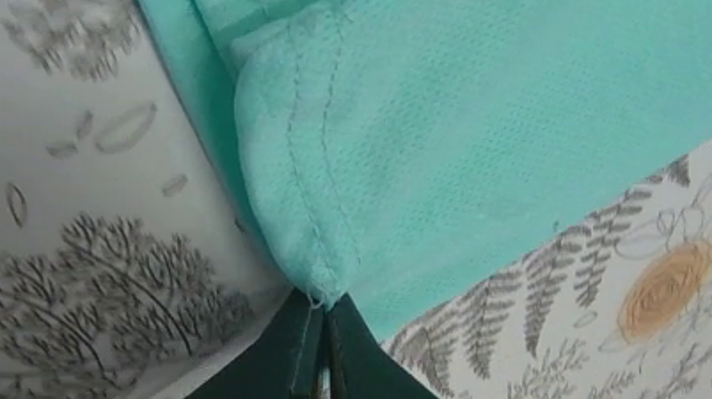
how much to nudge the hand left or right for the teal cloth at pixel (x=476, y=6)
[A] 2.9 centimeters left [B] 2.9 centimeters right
B

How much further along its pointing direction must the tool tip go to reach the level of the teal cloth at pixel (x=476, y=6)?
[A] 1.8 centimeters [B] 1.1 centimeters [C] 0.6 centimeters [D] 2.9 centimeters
D

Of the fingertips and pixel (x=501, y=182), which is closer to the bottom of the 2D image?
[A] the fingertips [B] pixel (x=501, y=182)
A

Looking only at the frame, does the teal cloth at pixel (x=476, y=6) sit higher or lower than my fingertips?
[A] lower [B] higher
B

